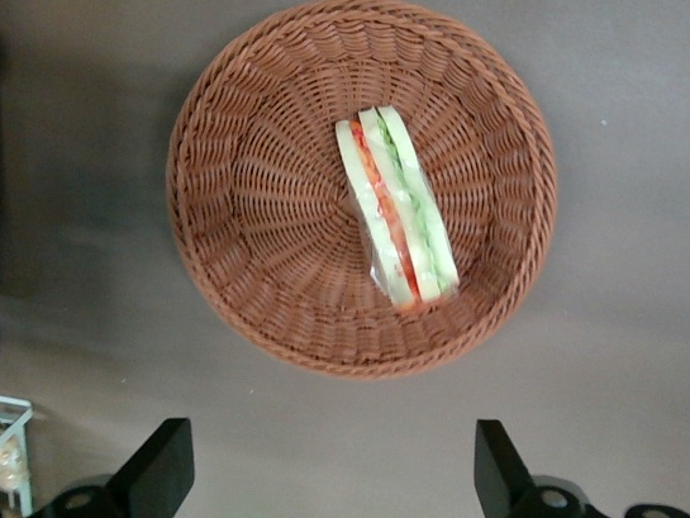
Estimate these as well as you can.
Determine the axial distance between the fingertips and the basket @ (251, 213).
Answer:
270 millimeters
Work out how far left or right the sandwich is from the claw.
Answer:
right 28 millimeters
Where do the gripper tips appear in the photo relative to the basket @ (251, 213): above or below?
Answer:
below
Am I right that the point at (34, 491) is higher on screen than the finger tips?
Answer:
no
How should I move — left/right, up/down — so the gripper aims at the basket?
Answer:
left 92 millimeters, up 57 millimeters
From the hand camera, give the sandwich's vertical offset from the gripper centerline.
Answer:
up 65 millimeters
